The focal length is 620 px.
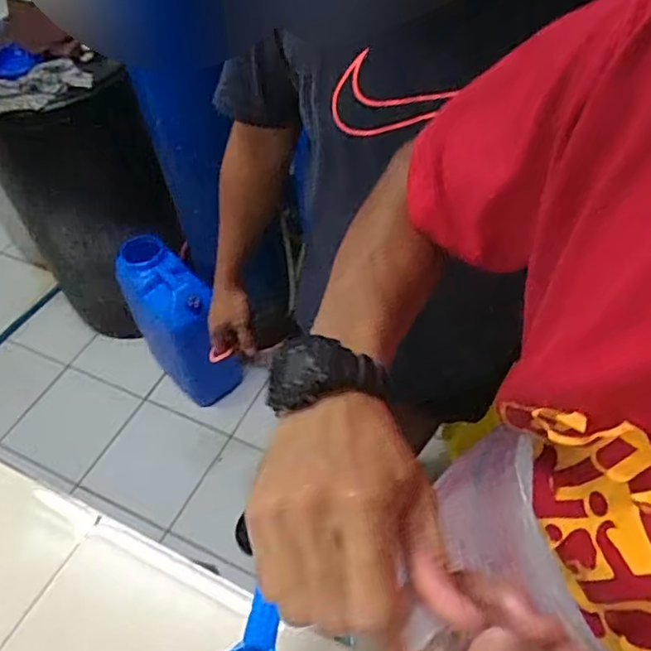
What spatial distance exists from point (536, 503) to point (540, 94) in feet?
0.843

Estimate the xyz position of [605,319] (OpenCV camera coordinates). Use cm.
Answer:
(13.4, -0.3, 29.8)

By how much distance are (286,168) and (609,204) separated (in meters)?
0.697

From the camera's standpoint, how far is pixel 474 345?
899 mm

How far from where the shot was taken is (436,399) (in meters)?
0.997

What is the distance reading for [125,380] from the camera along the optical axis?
1942 mm

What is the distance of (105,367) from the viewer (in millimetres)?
1956

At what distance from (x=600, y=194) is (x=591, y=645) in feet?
1.001

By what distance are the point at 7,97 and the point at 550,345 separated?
1438 millimetres

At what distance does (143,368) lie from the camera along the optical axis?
6.456 ft

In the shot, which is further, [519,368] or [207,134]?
[207,134]

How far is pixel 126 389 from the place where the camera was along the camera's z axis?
1.927 meters

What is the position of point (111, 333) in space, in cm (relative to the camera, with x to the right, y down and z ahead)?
(-69.9, 2.6, 202.5)

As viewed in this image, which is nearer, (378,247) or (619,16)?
(619,16)

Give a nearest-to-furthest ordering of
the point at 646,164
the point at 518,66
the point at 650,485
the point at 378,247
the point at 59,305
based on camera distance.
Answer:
the point at 646,164
the point at 650,485
the point at 518,66
the point at 378,247
the point at 59,305

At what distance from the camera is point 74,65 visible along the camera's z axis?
139.8 cm

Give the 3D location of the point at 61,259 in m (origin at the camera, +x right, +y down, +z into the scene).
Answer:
(-0.763, -0.190, 1.794)

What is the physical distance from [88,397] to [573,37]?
1.828 metres

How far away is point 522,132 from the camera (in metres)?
0.353

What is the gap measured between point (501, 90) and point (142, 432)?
1.741m

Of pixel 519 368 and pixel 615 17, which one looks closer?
pixel 615 17

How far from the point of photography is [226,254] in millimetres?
1033

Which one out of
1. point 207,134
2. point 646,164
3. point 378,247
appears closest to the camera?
point 646,164
